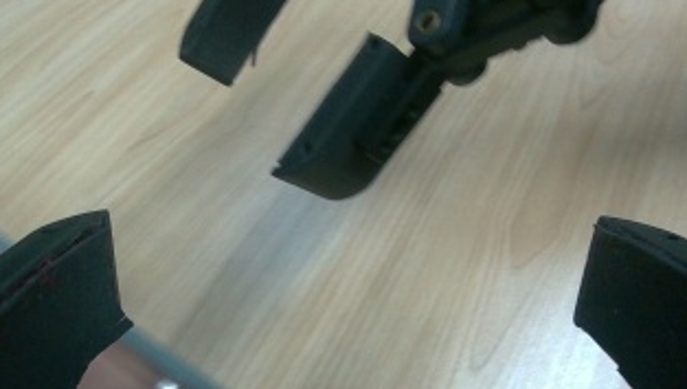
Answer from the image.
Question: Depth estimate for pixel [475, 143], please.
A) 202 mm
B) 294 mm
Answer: B

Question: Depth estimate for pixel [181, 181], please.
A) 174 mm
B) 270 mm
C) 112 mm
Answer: B

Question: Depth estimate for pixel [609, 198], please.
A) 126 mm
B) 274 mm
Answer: B

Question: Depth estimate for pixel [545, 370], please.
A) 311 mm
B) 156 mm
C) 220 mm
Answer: C

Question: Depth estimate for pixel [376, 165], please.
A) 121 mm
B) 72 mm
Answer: A

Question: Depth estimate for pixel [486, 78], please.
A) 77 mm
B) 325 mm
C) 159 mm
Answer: B

